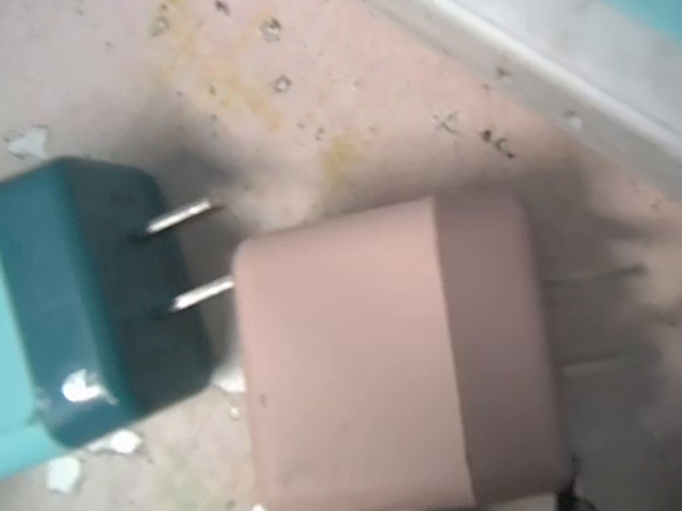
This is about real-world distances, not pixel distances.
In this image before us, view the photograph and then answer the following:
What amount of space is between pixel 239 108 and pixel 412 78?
0.035 m

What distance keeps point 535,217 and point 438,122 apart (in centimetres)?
2.5

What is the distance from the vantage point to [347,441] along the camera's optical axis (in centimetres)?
9.0

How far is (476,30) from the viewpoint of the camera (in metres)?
0.082

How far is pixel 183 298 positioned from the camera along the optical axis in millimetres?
118

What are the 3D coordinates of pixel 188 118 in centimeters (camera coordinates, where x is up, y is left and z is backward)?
(2.6, 2.9, -12.6)

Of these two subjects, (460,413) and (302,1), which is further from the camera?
(302,1)

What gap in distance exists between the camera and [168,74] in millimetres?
127

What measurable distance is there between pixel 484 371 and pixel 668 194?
47 millimetres

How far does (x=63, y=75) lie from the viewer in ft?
0.439

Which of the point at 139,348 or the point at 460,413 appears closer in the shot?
the point at 460,413

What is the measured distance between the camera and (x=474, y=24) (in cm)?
8.2

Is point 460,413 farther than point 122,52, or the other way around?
point 122,52

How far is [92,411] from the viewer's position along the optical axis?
10.1 cm

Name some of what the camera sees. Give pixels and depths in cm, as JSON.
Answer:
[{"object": "pinkish plug", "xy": [395, 355], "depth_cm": 8.8}, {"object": "teal plug", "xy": [0, 326], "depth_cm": 10.5}]

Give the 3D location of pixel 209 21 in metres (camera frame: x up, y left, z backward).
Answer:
(0.044, 0.025, -0.125)

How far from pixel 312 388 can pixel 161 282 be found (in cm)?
3.9

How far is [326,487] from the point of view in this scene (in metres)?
0.091
